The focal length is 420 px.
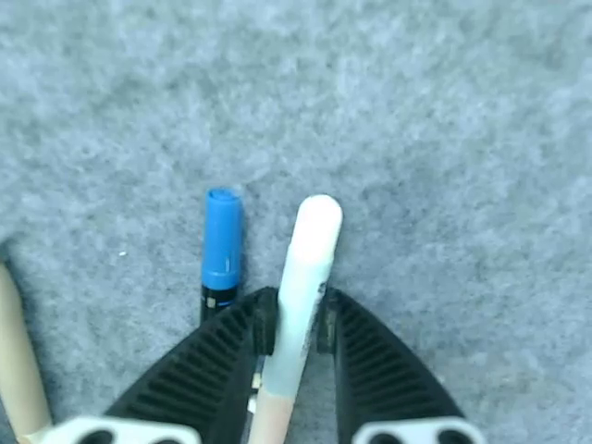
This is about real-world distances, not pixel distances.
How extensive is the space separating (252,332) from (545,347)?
95 millimetres

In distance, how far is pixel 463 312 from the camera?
0.126m

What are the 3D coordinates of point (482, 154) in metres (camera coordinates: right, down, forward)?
(0.044, -0.017, 0.104)

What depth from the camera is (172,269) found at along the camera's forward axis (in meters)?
0.118

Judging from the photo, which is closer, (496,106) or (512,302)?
(496,106)

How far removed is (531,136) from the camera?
0.336ft

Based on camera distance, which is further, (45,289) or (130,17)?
(45,289)

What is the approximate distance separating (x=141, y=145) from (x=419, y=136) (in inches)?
2.68

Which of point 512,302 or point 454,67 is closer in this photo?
point 454,67

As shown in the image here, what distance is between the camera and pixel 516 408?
146 millimetres

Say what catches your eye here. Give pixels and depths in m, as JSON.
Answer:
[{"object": "white pen", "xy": [311, 244], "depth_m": 0.105}]

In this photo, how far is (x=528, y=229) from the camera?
114 mm

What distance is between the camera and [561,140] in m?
0.103

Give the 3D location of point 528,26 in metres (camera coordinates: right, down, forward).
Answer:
(0.048, -0.043, 0.091)

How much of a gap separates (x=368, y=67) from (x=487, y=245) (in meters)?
0.059

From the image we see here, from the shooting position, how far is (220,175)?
0.106 metres

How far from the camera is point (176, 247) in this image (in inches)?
4.53
